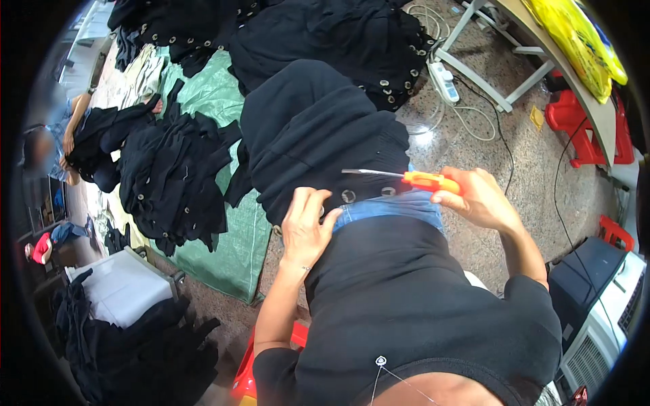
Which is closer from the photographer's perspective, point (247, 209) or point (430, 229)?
point (430, 229)

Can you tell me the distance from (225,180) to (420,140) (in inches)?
31.19

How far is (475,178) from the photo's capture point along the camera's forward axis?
9.00 inches

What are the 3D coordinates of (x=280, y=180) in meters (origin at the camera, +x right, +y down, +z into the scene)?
(-0.098, -0.049, 0.369)

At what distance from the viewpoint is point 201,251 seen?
906mm

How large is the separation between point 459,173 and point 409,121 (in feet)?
1.681

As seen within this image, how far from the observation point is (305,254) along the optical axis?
0.312 meters

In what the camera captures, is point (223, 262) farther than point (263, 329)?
Yes

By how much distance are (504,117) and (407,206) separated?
70.7cm

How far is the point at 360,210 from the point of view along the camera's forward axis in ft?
1.230

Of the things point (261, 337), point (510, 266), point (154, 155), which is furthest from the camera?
point (154, 155)

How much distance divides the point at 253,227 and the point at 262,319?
1.890ft

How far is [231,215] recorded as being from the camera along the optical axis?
84.2cm

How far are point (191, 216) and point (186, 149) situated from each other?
275mm

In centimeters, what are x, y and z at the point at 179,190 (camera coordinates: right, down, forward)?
(-58.4, -6.1, 62.0)

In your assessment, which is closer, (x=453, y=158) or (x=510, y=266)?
(x=510, y=266)

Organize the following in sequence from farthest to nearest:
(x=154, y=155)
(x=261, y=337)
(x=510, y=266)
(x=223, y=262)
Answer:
(x=223, y=262)
(x=154, y=155)
(x=261, y=337)
(x=510, y=266)

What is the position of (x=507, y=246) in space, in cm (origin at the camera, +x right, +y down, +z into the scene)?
(27.3, 6.3, 24.1)

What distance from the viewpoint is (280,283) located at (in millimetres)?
324

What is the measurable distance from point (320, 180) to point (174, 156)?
64.5 cm

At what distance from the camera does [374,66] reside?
0.549 m

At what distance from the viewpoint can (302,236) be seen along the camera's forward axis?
0.308 m

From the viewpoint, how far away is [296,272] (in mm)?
319
